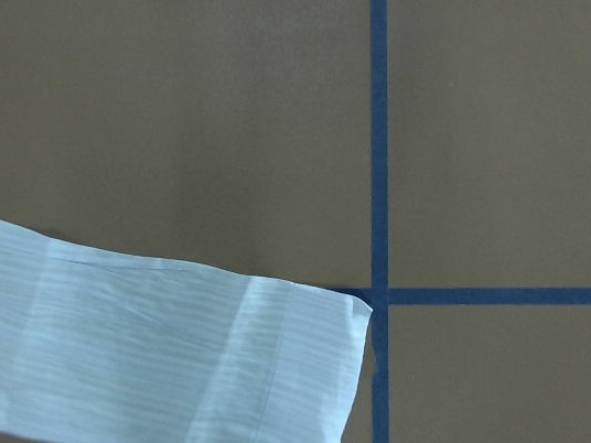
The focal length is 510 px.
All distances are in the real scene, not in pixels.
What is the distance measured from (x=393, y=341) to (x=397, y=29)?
18.7cm

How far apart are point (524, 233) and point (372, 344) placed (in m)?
0.112

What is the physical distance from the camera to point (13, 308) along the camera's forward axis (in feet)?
0.998

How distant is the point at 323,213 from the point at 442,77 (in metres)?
0.108

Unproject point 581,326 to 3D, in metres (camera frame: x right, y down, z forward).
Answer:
(0.169, 0.062, 0.301)

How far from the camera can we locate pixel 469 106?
306 millimetres

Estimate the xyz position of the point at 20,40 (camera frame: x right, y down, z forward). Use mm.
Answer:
(-169, -111, 312)

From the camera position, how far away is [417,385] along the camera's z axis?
0.301 m

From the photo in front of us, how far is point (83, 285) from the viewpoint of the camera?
0.999 feet

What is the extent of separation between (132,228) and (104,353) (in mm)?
76

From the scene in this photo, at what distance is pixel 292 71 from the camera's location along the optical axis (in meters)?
0.309

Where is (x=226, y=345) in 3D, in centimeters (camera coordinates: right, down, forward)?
(-4.1, 7.3, 30.0)

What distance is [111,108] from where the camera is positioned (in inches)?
12.18

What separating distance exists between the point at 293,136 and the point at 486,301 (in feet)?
0.496

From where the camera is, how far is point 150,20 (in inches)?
12.26

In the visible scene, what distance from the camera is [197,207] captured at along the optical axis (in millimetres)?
307

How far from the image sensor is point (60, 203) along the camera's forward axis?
0.308m

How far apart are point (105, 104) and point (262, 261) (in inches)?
5.32
